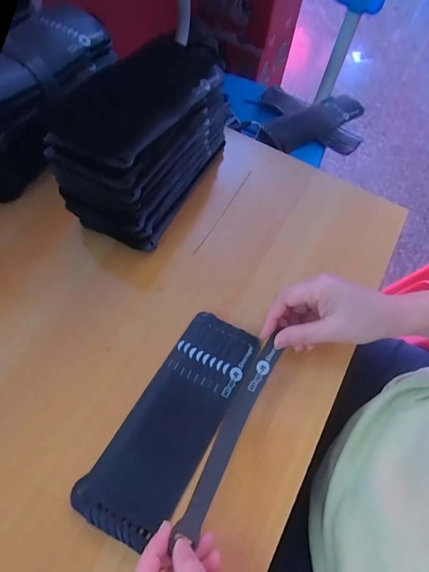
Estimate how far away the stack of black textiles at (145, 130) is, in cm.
39.3
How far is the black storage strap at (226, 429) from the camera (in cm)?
30.6
